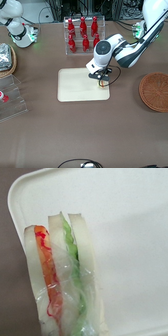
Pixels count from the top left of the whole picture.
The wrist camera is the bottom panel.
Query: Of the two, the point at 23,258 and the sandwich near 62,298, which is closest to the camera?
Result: The sandwich near 62,298.
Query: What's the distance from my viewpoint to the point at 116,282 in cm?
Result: 27.4 cm.
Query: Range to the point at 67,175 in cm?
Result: 25.2 cm.
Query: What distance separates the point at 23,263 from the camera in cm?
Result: 28.0 cm.
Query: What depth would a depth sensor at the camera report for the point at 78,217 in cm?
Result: 16.4 cm.
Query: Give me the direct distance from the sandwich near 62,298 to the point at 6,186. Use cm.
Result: 19.1 cm.
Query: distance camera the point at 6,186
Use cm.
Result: 26.1 cm.
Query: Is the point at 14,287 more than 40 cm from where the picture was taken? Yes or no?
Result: No.
